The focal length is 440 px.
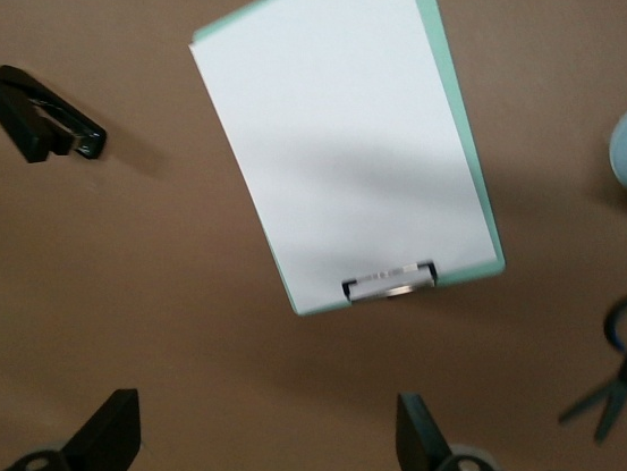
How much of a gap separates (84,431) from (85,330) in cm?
52.4

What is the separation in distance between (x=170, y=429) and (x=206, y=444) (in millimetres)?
55

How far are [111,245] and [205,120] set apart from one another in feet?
0.66

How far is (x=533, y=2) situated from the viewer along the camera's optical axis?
35.8 cm

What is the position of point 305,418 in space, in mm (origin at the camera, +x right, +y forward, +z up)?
(-10, 526, -221)

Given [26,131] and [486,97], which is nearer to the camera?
[486,97]

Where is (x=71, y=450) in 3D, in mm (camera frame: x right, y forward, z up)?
(-63, 111, -56)

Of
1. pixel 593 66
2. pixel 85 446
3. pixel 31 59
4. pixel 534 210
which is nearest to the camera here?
pixel 85 446

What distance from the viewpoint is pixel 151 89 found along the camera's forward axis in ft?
1.50

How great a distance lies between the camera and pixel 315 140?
0.43m

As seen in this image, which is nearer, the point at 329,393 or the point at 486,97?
the point at 486,97

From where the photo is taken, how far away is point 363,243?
44.6cm

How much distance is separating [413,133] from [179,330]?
1.175 ft

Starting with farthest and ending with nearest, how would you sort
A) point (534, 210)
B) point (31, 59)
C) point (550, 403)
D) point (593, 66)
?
point (31, 59) > point (550, 403) > point (534, 210) > point (593, 66)

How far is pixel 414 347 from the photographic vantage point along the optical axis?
1.527ft

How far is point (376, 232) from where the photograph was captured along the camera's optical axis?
0.44 meters

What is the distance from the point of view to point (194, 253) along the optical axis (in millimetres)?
500

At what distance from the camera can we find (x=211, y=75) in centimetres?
43.7

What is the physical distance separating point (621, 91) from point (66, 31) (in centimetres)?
53.4

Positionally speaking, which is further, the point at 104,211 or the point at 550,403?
the point at 104,211

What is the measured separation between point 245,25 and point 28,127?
9.01 inches

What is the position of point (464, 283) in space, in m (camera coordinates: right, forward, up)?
(0.148, 0.434, -0.047)

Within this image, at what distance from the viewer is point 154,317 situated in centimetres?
54.1
